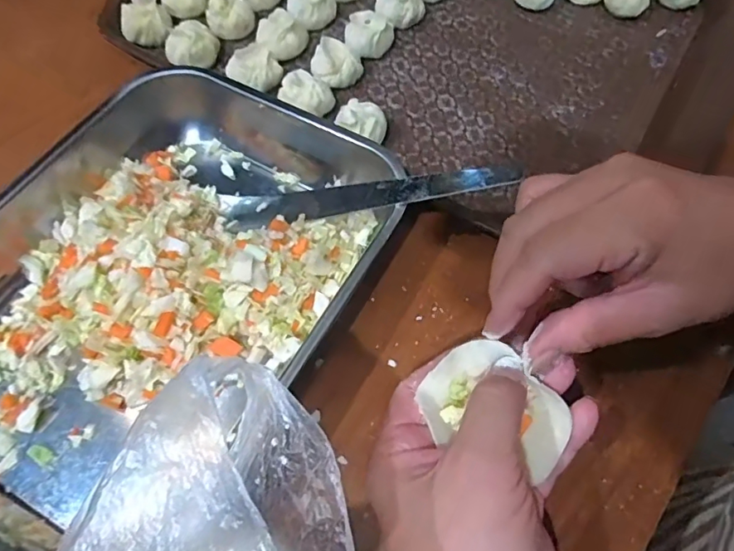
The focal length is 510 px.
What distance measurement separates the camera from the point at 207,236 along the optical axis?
0.962ft

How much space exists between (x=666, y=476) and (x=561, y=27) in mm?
314

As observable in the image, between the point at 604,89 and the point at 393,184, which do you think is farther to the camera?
the point at 604,89

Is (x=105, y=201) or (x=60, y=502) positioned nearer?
(x=60, y=502)

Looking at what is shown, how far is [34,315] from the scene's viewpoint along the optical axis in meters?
0.285

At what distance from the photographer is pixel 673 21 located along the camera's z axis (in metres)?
0.378

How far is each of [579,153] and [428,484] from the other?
234 mm

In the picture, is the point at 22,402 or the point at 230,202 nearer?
the point at 22,402

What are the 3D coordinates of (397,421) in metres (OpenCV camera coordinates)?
(0.013, 0.060, 0.211)

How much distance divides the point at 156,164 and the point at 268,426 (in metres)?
0.224

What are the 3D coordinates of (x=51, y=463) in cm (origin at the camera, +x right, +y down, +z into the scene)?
(-14.7, 8.8, 25.4)

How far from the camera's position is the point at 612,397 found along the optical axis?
251 mm

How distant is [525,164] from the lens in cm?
31.5

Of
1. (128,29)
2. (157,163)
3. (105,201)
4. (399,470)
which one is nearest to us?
(399,470)

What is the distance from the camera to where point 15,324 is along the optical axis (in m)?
0.284

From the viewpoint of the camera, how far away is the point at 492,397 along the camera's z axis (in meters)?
0.186

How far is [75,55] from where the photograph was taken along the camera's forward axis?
15.87 inches

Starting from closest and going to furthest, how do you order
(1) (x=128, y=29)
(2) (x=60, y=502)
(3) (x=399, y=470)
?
(3) (x=399, y=470) → (2) (x=60, y=502) → (1) (x=128, y=29)

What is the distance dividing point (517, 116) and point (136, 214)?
23.8 centimetres

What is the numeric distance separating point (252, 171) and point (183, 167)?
0.142 ft

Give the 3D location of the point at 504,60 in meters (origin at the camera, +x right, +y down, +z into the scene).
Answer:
(0.098, -0.151, 0.357)

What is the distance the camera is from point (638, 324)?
190 millimetres

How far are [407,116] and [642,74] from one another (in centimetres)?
17.4
